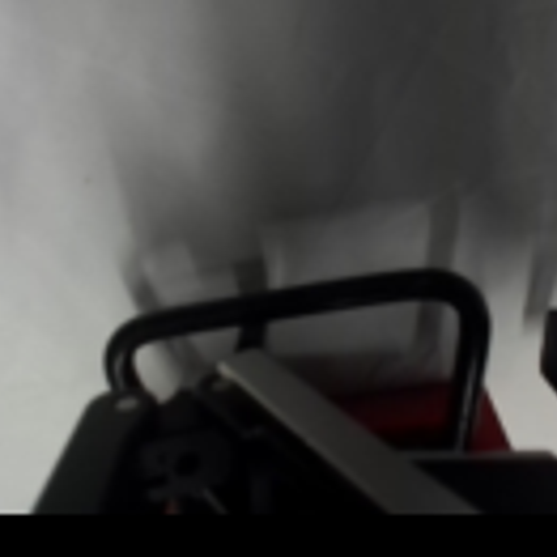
Looking through the camera, the point at 435,291 is about thirteen centimetres away.
The vector from the point at 23,316 to the point at 180,87 has a length of nine centimetres.
The camera is separated from the point at 329,363 by eighteen centimetres.
From where the picture was taken, the point at 376,312 is about seventeen centimetres away.
The extra depth of the point at 23,316 over the point at 180,87 is four centimetres.
Of the point at 410,355 and the point at 363,457, the one farther from the camera is the point at 410,355.
A straight line from the point at 329,363 to the point at 435,291 would be six centimetres long.
